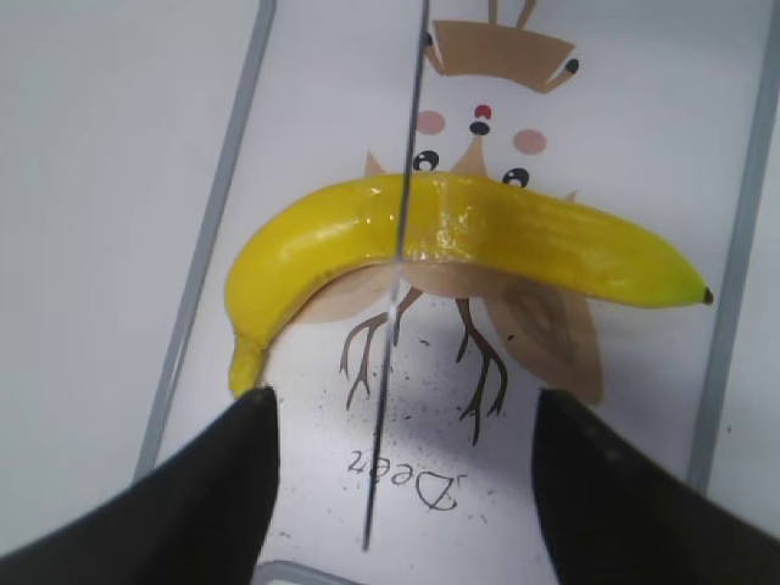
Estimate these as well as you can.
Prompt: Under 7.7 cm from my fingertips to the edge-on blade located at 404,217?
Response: No

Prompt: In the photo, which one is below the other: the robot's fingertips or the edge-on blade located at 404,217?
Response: The robot's fingertips

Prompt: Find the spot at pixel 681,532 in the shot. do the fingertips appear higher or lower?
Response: Higher

